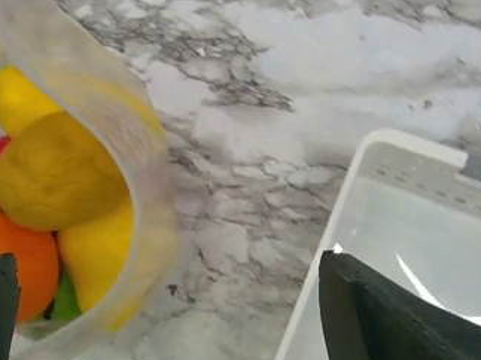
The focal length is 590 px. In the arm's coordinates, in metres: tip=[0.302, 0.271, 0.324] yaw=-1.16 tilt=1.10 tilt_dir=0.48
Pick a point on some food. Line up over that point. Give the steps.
Food: pixel (55, 177)
Going straight down, the gripper lands at: (244, 309)
Error right in the image ~ -0.086 m
Error up in the image ~ 0.064 m
Image right, in the arm's axes = (cos(yaw), sin(yaw)) = (cos(-1.16), sin(-1.16)) = (0.399, -0.917)
Image up, in the arm's axes = (-sin(yaw), cos(yaw)) = (0.917, 0.399)
Move = error right * image right + error up * image up = -0.086 * (0.399, -0.917) + 0.064 * (0.917, 0.399) = (0.024, 0.104) m
New position = tip + move = (0.302, 0.271) + (0.024, 0.104) = (0.326, 0.375) m
Length of the move = sqrt(0.024**2 + 0.104**2) = 0.107 m
Already lined up (within 0.02 m)? 0.107 >= 0.02, so no
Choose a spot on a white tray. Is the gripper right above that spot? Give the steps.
White tray: pixel (475, 234)
Going straight down, the gripper lands at: (244, 309)
Error right in the image ~ 0.172 m
Error up in the image ~ 0.050 m
Image right, in the arm's axes = (cos(yaw), sin(yaw)) = (cos(-1.16), sin(-1.16)) = (0.399, -0.917)
Image up, in the arm's axes = (-sin(yaw), cos(yaw)) = (0.917, 0.399)
Move = error right * image right + error up * image up = 0.172 * (0.399, -0.917) + 0.050 * (0.917, 0.399) = (0.114, -0.138) m
New position = tip + move = (0.302, 0.271) + (0.114, -0.138) = (0.416, 0.133) m
Length of the move = sqrt(0.114**2 + (-0.138)**2) = 0.179 m
Lined up (within 0.02 m)? 0.179 >= 0.02, so no
